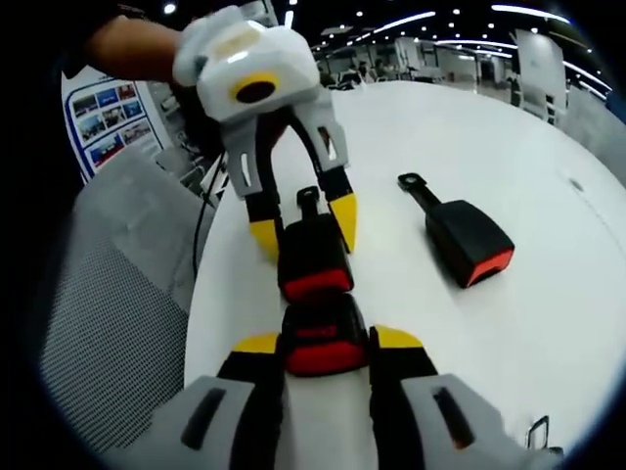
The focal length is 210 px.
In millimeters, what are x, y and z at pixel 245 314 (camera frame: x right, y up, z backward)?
(-62, -62, -156)

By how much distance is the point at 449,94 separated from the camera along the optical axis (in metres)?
0.610

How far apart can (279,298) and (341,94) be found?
1.147 meters

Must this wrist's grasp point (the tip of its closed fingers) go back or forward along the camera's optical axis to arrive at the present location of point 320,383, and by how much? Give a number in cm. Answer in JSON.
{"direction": "back", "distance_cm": 1.9}

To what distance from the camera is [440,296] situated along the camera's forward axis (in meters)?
0.124

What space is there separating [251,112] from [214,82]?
4.2cm

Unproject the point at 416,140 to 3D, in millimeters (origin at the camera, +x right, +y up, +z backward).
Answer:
(165, 172, -299)

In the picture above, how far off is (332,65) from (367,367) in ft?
22.044

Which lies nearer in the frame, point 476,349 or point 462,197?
point 476,349

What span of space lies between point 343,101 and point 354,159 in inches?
25.04

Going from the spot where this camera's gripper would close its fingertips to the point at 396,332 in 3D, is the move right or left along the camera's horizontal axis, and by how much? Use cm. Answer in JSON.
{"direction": "right", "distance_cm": 3.7}

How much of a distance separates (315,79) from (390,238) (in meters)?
0.137

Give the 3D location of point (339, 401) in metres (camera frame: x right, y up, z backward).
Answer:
(0.012, -0.097, -0.095)

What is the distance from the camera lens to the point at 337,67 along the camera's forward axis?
14.545ft

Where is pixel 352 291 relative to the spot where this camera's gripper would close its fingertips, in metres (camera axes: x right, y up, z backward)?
(0.020, 0.024, -0.023)

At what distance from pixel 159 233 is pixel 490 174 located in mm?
435

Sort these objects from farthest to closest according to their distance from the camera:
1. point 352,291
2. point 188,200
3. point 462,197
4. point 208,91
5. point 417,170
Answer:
point 188,200, point 417,170, point 462,197, point 352,291, point 208,91

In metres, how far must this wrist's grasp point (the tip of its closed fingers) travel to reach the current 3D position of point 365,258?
0.069

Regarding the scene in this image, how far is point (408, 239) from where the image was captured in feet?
0.545

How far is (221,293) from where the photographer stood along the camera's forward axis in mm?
179

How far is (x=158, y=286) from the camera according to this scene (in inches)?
6.98

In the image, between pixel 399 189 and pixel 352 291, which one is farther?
pixel 399 189

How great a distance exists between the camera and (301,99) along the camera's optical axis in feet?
0.393

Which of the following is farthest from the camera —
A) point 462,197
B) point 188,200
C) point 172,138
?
point 172,138

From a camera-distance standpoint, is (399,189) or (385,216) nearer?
(385,216)

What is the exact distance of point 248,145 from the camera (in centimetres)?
13.9

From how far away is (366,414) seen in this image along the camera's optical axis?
0.085 meters
